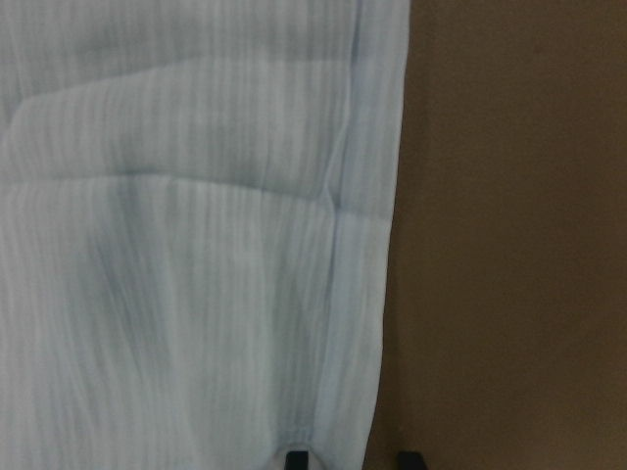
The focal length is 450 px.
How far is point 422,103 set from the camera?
13.9cm

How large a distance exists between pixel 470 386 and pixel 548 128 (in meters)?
0.085

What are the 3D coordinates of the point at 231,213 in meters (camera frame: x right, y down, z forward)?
(-0.026, -0.006, 0.140)

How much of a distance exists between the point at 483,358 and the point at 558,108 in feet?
0.266

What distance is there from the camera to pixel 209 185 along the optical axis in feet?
0.458

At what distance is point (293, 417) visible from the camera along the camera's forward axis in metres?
0.150

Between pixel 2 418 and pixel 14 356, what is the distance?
23mm

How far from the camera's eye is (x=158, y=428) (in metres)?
0.150

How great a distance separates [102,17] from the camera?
0.140m

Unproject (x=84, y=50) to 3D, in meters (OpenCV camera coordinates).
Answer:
(-0.072, -0.058, 0.142)

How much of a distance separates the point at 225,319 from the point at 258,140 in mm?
57

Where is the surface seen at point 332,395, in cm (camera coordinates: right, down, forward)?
(0.6, 5.3, 14.9)

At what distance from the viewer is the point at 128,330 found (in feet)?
0.484

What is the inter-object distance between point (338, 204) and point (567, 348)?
0.086 metres

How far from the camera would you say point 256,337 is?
14.5cm

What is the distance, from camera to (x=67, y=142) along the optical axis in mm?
143

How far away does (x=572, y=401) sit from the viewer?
0.146 m

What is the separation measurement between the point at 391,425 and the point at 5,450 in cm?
13.3
